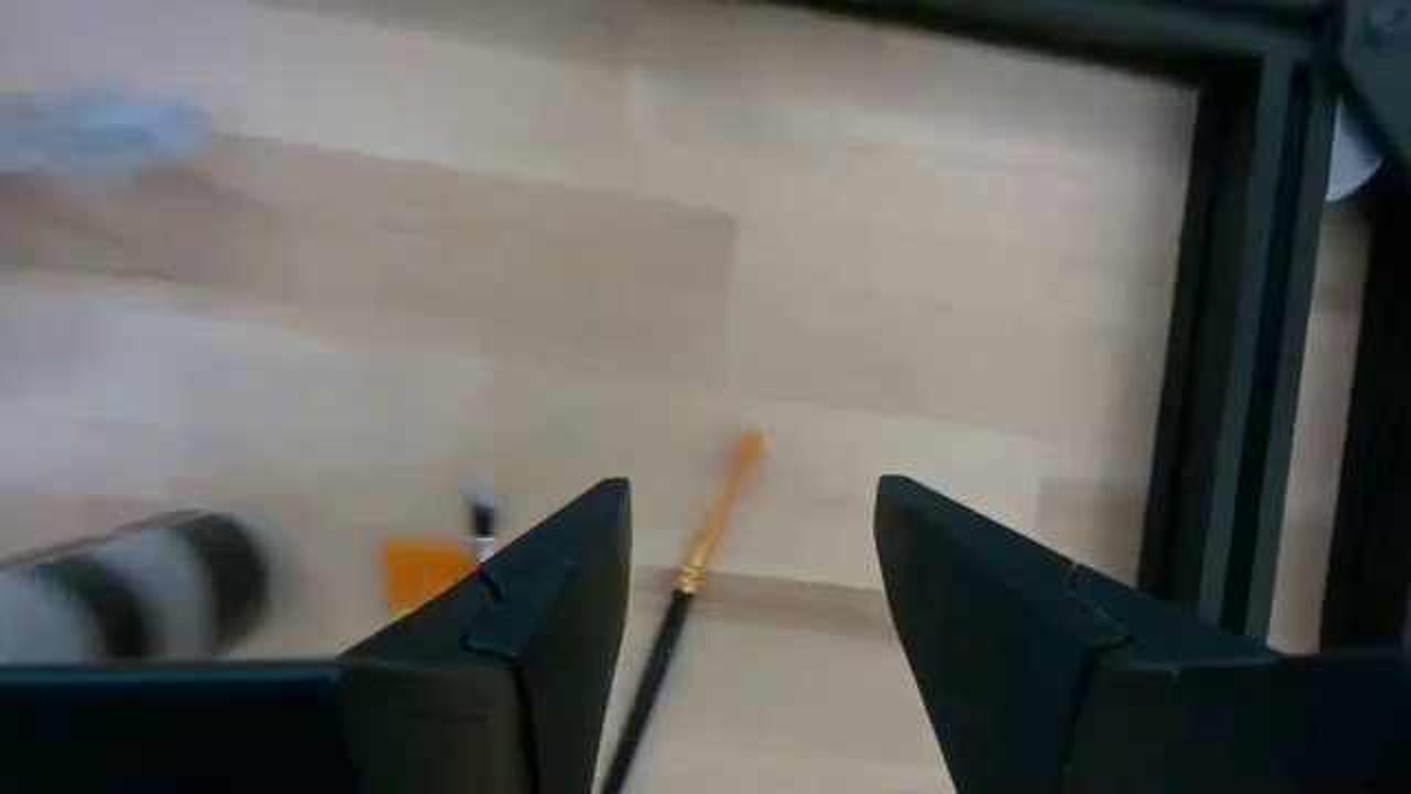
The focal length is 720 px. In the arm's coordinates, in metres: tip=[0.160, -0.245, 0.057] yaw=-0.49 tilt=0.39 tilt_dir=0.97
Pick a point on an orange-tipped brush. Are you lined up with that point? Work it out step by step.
Orange-tipped brush: at (704, 537)
Spot straight below the gripper: (729, 472)
Error right in the picture ≈ -0.006 m
Error up in the picture ≈ -0.016 m
Picture right, in the arm's axes = (cos(yaw), sin(yaw)) = (cos(-0.49), sin(-0.49)) = (0.882, -0.471)
Picture up, in the arm's axes = (-sin(yaw), cos(yaw)) = (0.471, 0.882)
Move = error right × picture right + error up × picture up = -0.006 × (0.882, -0.471) + (-0.016) × (0.471, 0.882) = (-0.013, -0.011) m
New position = tip + move = (0.160, -0.245) + (-0.013, -0.011) = (0.147, -0.256) m
Distance to move = √((-0.013)² + (-0.011)²) = 0.017 m
Lined up (within 0.02 m)? 0.017 < 0.02, so yes
